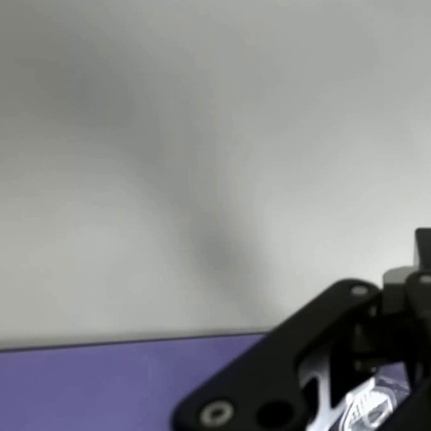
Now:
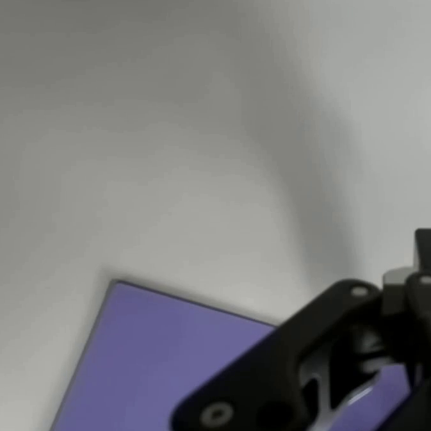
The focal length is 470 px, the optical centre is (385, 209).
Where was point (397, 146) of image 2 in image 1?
[228, 106]
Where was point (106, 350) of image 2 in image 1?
out of view
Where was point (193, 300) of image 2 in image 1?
[14, 348]
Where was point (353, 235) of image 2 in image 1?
[202, 217]
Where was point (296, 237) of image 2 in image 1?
[133, 237]
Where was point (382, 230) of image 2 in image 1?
[234, 203]
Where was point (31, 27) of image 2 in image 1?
out of view
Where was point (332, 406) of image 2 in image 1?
on the gripper
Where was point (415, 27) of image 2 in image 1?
out of view
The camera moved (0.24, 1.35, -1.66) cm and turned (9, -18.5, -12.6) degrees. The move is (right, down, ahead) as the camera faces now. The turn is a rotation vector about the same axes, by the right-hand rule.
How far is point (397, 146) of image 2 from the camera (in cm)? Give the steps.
Match in image 1: (228, 106)
Lens distortion: small
Corrected for the turn = (228, 106) rotated by (-9, 18.5, 12.6) degrees = (402, 171)
Shift in y = 171 − 146 = 25 px
Pixels from centre = 171 − 209 = -38 px
Depth = (focal length × move down − pixels from centre × move ahead) / shift = (470 × 1.35 − (-38) × (-1.66)) / 25 = (634.5 − 63.08) / 25 = 571.42 / 25 = 22.9 cm
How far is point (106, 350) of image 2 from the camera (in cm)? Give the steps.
Match in image 1: out of view, so can't triangulate
Depth by eye ≈ 20.0 cm
